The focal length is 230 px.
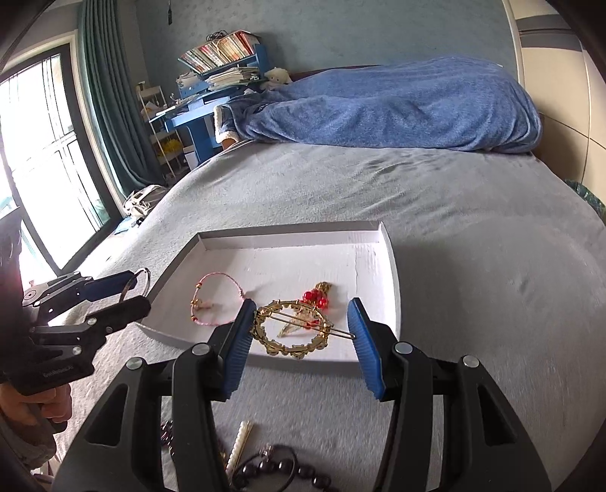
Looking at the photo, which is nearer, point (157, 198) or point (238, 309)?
point (238, 309)

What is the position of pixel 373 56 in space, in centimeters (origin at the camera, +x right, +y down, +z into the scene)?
(48.4, -127.2, 109.8)

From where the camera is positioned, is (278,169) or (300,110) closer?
(278,169)

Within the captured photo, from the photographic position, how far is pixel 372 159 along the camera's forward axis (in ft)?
1.970

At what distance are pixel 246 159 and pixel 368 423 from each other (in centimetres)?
83.4

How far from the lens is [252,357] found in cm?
18.3

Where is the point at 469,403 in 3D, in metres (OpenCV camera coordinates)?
(0.048, 0.044, 0.042)

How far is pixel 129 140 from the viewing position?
140.2cm

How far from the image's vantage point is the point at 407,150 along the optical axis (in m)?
0.660

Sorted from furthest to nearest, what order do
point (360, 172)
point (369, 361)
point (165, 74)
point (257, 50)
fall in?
point (165, 74), point (257, 50), point (360, 172), point (369, 361)

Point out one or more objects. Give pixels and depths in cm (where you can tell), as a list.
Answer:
- pearl bar (238, 441): 14.0 cm
- red bead ornament (314, 297): 24.6 cm
- round gold hair clip (264, 336)
- pink cord bracelet (215, 322)

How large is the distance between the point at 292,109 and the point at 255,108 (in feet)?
0.674

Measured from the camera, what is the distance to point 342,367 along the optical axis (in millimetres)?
165

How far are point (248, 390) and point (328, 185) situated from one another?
0.420 metres

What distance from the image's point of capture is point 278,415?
0.528 ft

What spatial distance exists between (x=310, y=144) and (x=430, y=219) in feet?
2.096

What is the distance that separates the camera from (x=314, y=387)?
7.00 inches

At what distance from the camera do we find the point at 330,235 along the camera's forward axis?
1.036 ft
